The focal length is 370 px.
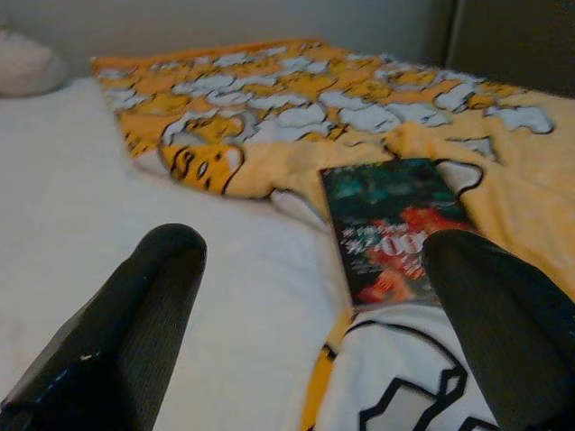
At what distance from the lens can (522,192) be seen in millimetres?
357

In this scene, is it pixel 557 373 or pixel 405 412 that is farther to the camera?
pixel 405 412

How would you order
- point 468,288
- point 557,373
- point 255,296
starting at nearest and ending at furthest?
point 557,373 < point 468,288 < point 255,296

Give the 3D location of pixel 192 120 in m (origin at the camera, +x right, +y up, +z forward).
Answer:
(-0.176, 0.176, 0.677)

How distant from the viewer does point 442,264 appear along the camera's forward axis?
0.094 m

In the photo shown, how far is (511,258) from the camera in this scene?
7.8 centimetres

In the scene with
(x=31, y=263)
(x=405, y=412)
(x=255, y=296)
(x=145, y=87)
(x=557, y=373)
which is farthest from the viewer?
(x=145, y=87)

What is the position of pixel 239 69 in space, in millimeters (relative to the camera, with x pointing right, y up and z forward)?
(-131, 397, 996)

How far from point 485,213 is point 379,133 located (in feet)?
0.933

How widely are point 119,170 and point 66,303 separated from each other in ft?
0.864

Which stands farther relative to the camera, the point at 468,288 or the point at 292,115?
the point at 292,115

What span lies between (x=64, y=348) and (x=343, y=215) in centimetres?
33.5

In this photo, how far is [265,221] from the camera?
422 millimetres

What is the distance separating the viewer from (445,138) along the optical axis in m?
0.565

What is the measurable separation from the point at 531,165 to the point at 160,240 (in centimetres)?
53.7

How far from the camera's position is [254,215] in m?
0.434

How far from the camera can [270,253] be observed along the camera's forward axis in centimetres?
37.5

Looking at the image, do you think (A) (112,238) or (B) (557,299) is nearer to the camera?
(B) (557,299)

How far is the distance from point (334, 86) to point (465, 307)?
0.825 metres

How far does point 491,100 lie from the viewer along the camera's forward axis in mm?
680

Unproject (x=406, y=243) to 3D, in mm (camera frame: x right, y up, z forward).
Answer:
(111, -27, 339)

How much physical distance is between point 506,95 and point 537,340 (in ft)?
2.710

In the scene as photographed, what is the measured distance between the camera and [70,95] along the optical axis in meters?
0.885
